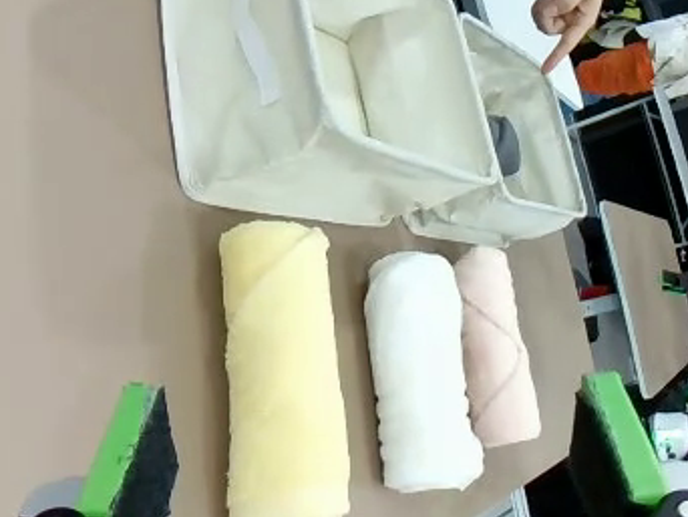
Operator: If you covered the left half of this photo with your hand, would most of the cream-pink roll located at column 495, row 359 still be visible?
Robot: Yes
Operator: If a function returns true when its first argument is farther from the camera, does `check(the pale yellow terry roll located at column 290, row 463, the cream-pink roll located at column 495, row 359)` return true?
Robot: No
Operator: Which of the pale yellow terry roll located at column 290, row 463 or the cream-pink roll located at column 495, row 359 could the wrist camera touch with a shorter straight move?
Robot: The pale yellow terry roll
Operator: Zoomed in at the top of this image and scrolling down, which of the white terry cloth towel roll located at column 433, row 453 or the cream-pink roll located at column 495, row 359 comes into view first?
Robot: The cream-pink roll
Operator: Should the operator aim the camera further left or right to push the cream-pink roll located at column 495, row 359 out of the frame sooner?
Robot: Left
Operator: If the white terry cloth towel roll located at column 433, row 453 slides right in the image, does the sideways gap between it and the pale yellow terry roll located at column 290, row 463 get smaller?
Robot: No
